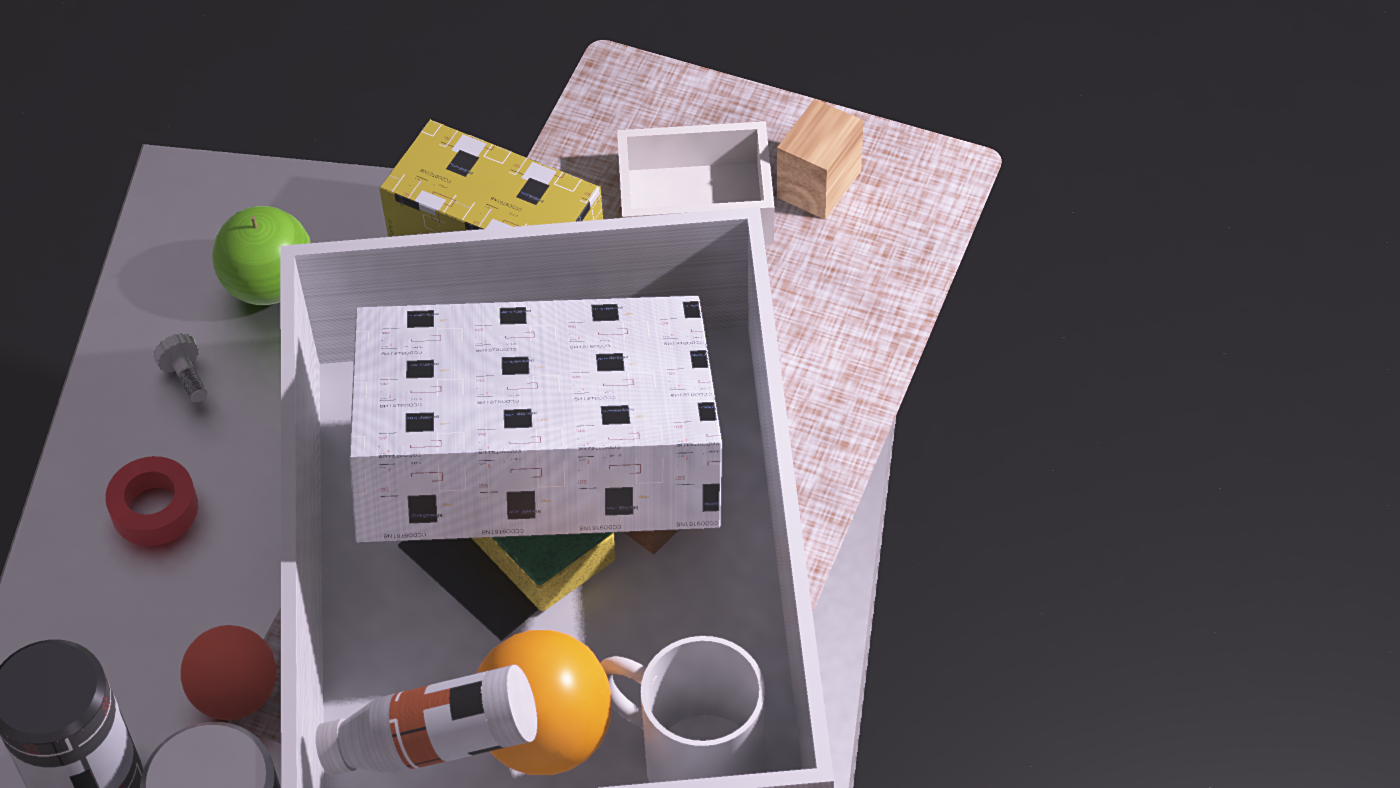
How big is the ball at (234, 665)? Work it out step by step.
Real size ≈ 5.5 cm
Opposite edges: (194, 706), (261, 639)
Size in pixels = sqrt((261 - 194)^2 + (706 - 639)^2) = 95 px
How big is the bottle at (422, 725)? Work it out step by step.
Real size ≈ 12.3 cm
Opposite edges: (317, 751), (533, 700)
Size in pixels = sqrt((533 - 317)^2 + (751 - 700)^2) = 222 px
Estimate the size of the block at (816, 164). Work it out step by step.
Real size ≈ 7.1 cm
Opposite edges: (797, 206), (841, 111)
Size in pixels = sqrt((841 - 797)^2 + (206 - 111)^2) = 105 px
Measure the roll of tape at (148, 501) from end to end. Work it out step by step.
Real size ≈ 5.5 cm
Opposite edges: (110, 516), (193, 485)
Size in pixels = sqrt((193 - 110)^2 + (516 - 485)^2) = 89 px
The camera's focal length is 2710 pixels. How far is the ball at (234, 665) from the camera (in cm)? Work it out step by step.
Distance = focal length * real size / size in pixels = 2710 * 5.5 / 95 = 156.9 cm
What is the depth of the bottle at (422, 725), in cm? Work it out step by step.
Distance = focal length * real size / size in pixels = 2710 * 12.3 / 222 = 150.1 cm
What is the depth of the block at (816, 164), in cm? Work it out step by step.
Distance = focal length * real size / size in pixels = 2710 * 7.1 / 105 = 183.2 cm
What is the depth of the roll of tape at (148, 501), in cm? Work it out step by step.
Distance = focal length * real size / size in pixels = 2710 * 5.5 / 89 = 167.5 cm
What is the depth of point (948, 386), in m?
2.62
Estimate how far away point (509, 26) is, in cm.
290.0
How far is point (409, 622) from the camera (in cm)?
167.1
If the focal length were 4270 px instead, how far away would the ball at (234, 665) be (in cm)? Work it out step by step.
Distance = focal length * real size / size in pixels = 4270 * 5.5 / 95 = 247.2 cm
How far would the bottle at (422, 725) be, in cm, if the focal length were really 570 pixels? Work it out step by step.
Distance = focal length * real size / size in pixels = 570 * 12.3 / 222 = 31.6 cm
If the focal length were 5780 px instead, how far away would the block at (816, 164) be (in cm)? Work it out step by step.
Distance = focal length * real size / size in pixels = 5780 * 7.1 / 105 = 390.8 cm
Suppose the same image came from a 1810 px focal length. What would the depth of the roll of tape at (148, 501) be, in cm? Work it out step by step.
Distance = focal length * real size / size in pixels = 1810 * 5.5 / 89 = 111.9 cm
